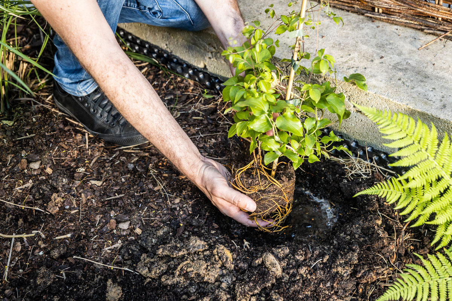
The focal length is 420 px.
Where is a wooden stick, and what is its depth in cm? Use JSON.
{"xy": [105, 265], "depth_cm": 78.6}
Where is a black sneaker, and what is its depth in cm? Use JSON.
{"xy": [97, 116], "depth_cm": 99.2}
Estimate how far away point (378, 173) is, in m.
0.90
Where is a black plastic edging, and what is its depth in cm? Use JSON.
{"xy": [219, 87], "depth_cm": 109.3}
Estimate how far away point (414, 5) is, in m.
0.96
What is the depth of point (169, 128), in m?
0.78
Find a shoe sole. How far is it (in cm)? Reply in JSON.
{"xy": [87, 129], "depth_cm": 100.4}
